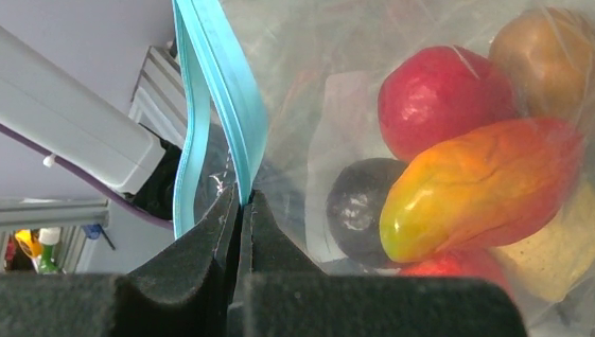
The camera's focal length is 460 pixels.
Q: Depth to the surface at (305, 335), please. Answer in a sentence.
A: The surface at (305, 335) lies at roughly 3.1cm from the camera.
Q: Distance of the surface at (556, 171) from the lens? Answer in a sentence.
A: Relative to the camera, the surface at (556, 171) sits at a depth of 23.3cm.
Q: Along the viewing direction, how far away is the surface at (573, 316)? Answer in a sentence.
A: The surface at (573, 316) is at a depth of 30.6cm.
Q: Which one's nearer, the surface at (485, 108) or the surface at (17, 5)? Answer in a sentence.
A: Measured from the camera, the closer of the surface at (485, 108) and the surface at (17, 5) is the surface at (485, 108).
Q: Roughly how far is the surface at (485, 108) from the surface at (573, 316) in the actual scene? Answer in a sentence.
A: A straight line from the surface at (485, 108) to the surface at (573, 316) would be 16.0cm long.
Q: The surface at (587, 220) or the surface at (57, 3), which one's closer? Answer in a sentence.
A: Between the surface at (57, 3) and the surface at (587, 220), the one that comes first in depth is the surface at (587, 220).
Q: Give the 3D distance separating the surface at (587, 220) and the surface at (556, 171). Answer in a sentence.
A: The surface at (556, 171) lies at a distance from the surface at (587, 220) of about 4.7cm.
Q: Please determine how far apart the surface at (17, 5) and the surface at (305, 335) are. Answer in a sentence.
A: The Euclidean distance from the surface at (17, 5) to the surface at (305, 335) measures 63.7cm.
